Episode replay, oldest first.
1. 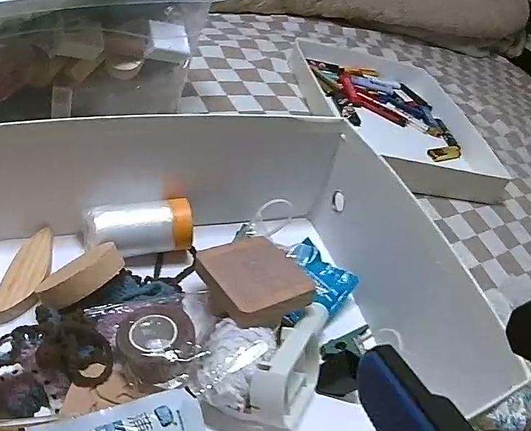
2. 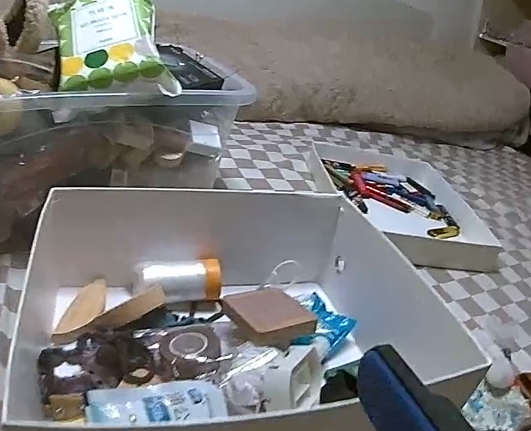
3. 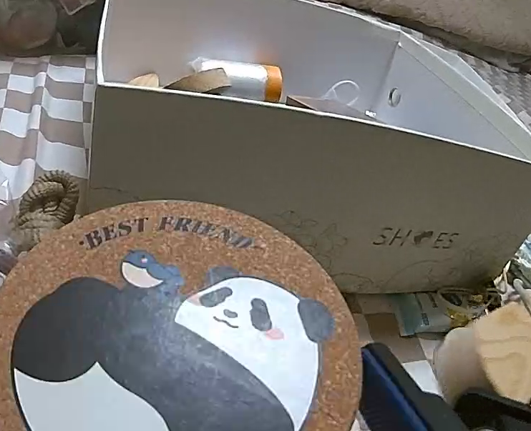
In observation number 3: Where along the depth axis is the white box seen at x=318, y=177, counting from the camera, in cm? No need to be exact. 20
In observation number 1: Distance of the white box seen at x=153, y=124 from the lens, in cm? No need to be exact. 31
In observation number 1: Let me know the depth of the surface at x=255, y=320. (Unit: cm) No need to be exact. 28
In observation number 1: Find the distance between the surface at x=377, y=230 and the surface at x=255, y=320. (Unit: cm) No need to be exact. 13
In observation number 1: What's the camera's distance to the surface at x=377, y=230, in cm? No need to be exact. 35
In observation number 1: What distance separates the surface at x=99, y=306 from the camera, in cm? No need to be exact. 28
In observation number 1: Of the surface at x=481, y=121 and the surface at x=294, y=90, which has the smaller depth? surface at x=294, y=90
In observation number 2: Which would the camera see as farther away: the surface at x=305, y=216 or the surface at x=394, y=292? surface at x=305, y=216
